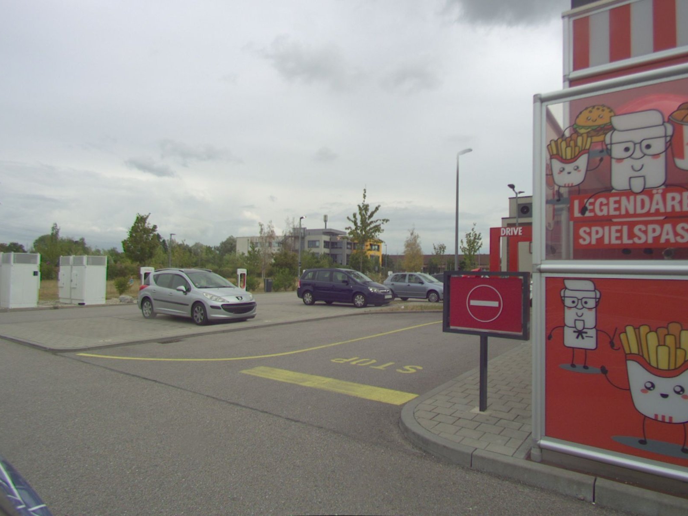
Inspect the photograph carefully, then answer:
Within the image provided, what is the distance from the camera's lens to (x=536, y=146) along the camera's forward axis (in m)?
3.02

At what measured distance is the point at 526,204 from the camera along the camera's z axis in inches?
1771

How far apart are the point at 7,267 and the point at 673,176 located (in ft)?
72.6

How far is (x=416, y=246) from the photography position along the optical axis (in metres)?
73.7

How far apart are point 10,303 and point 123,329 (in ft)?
33.2

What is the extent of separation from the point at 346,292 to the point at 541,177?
49.1 feet

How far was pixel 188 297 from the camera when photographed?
11863 mm

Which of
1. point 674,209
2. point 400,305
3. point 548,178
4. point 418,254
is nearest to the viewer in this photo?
point 674,209

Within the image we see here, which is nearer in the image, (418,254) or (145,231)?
(145,231)

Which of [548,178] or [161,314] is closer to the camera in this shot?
[548,178]

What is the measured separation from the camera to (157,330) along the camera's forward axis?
1093 cm

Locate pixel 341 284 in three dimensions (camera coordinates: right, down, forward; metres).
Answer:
(-0.11, 1.10, 18.01)

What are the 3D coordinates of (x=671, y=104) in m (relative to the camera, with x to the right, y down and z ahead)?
(2.26, -1.03, 2.97)

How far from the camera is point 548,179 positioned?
300cm

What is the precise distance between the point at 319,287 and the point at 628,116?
53.3 ft

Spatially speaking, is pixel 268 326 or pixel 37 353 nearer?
pixel 37 353

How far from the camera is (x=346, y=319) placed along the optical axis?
44.8 ft

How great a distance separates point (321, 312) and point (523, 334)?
26.3ft

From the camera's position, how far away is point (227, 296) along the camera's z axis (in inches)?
464

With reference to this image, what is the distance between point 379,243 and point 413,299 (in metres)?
3.20

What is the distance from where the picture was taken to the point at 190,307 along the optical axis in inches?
463

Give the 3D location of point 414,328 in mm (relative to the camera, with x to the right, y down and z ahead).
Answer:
(1844, 1789, 11264)

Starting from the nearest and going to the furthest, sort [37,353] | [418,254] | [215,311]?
[37,353], [215,311], [418,254]
